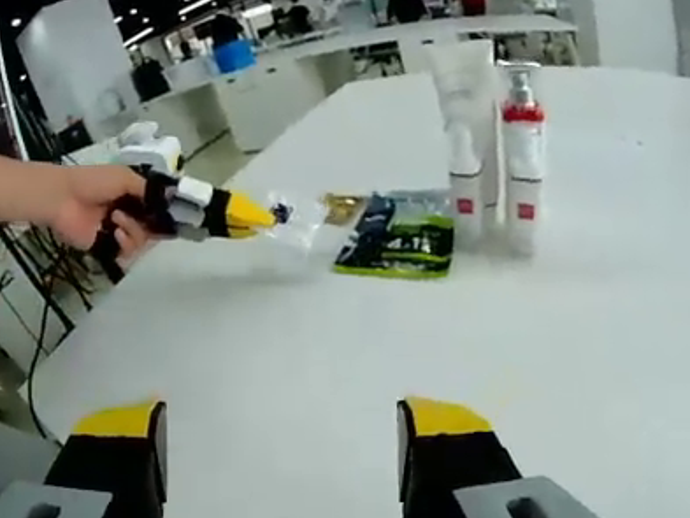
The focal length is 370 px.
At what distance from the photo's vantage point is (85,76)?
3.162m

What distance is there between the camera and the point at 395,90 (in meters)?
0.881

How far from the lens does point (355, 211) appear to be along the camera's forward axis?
449 millimetres

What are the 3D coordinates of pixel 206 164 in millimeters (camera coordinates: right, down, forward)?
(-1221, -850, 3066)

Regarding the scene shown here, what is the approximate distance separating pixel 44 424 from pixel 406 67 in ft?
7.777

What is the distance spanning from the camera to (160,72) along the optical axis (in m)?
2.884

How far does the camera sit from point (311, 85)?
259.3cm

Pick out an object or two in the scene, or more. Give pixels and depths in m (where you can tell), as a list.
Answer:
- clear plastic packet (290, 225)
- red cap (522, 111): 0.260 m
- green-and-black sachet (401, 237): 0.381 m
- white table (629, 390)
- gold sachet (343, 206): 0.468 m
- white tube (467, 148): 0.287 m

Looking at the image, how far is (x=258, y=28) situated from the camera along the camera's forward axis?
4834 mm

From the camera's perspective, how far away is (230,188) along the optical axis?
1.998ft

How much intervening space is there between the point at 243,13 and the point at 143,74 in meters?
2.766

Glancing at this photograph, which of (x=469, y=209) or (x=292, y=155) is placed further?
(x=292, y=155)

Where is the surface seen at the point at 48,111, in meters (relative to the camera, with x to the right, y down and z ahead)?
(-3.734, -1.910, 3.348)

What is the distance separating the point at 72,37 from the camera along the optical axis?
9.499 ft

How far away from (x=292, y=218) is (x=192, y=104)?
11.686 ft

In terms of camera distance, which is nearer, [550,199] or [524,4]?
[550,199]

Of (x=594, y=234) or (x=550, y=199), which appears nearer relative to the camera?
(x=594, y=234)

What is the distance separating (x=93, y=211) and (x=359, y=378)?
0.900 feet
